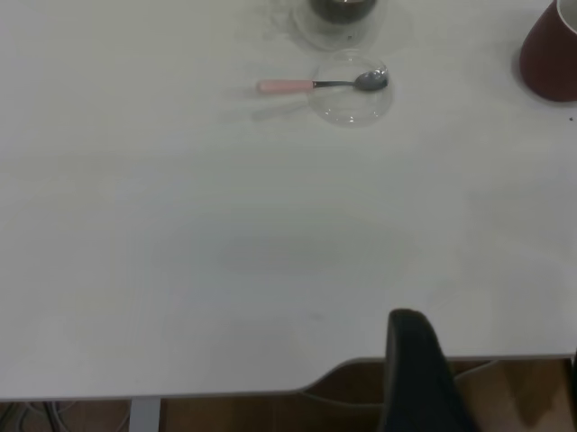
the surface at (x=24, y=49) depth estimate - 582 millimeters
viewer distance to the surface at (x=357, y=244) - 509 millimeters
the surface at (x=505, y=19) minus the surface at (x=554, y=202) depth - 94 millimeters
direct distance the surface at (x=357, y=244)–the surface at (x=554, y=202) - 197 millimeters
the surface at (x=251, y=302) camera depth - 481 millimeters
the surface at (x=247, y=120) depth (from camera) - 559 millimeters
